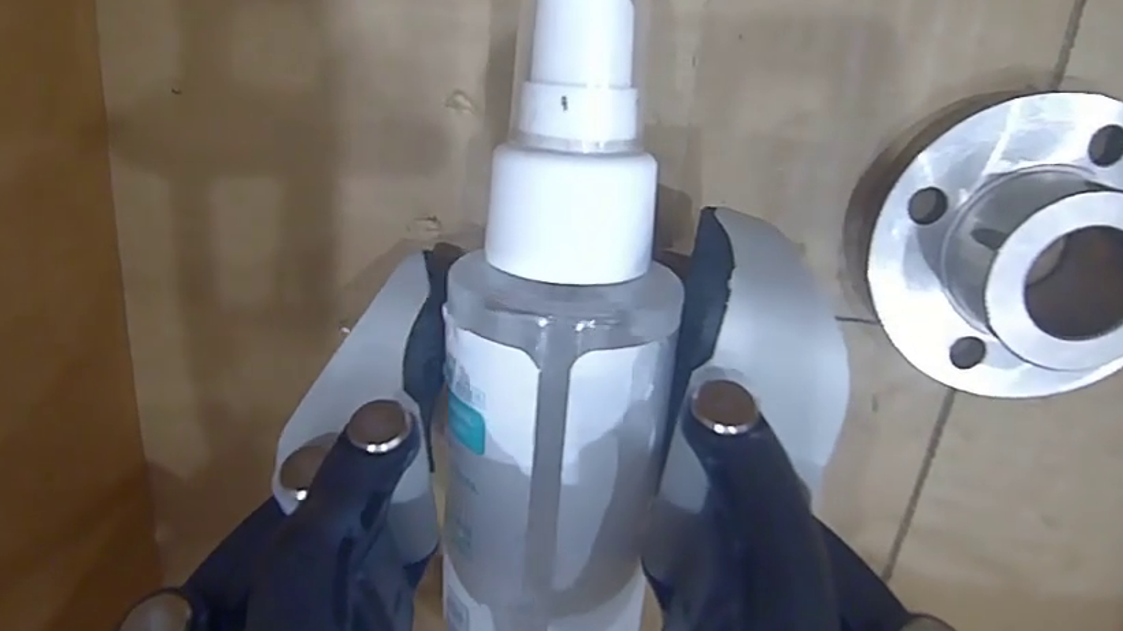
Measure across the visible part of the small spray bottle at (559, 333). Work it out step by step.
True size ≈ 3.5 cm
Endpoints: (445, 319), (673, 347)
Size in pixels = √((673 - 445)² + (347 - 319)²) = 230 px
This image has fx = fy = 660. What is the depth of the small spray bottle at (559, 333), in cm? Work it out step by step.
Depth = focal length · true size / size in pixels = 660 · 3.5 / 230 = 10.0 cm
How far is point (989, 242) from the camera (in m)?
0.105
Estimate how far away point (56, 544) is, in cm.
13.6
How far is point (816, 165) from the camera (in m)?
0.118
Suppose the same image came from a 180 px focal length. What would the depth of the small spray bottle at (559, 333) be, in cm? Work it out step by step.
Depth = focal length · true size / size in pixels = 180 · 3.5 / 230 = 2.7 cm
